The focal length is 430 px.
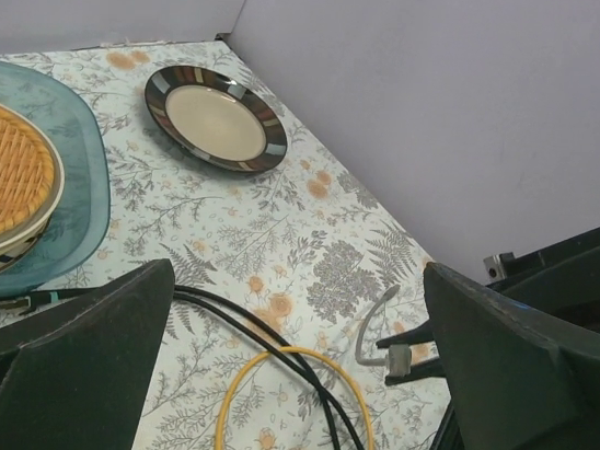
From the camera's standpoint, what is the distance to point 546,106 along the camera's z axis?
61.4 cm

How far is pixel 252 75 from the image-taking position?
2.671 ft

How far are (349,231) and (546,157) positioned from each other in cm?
31.5

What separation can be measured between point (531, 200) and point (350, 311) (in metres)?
0.348

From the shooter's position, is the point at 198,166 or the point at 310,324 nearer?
the point at 310,324

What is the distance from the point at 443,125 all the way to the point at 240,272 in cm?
42.3

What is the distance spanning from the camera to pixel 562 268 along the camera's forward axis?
0.191 meters

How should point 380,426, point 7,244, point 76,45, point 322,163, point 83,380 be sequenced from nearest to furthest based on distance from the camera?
point 83,380 → point 7,244 → point 380,426 → point 76,45 → point 322,163

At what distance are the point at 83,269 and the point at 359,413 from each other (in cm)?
33.0

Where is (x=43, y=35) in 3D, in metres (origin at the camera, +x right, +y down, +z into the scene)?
(-0.344, -0.253, 0.566)

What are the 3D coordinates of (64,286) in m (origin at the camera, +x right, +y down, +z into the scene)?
(-0.220, 0.057, 0.399)

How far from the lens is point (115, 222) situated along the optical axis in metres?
0.468

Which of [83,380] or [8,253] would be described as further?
[8,253]

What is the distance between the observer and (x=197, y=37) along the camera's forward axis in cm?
80.3

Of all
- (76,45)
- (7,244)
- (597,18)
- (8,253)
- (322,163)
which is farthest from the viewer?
(322,163)

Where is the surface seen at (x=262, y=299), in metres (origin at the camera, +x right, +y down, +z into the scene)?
(-0.044, 0.088, 0.508)

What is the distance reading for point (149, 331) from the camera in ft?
0.422

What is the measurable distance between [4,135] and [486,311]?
455mm

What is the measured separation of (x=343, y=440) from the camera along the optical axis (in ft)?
1.481

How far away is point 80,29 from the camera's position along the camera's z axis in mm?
601

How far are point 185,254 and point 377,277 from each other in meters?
0.292

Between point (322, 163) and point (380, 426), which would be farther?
point (322, 163)

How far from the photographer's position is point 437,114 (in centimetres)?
70.2
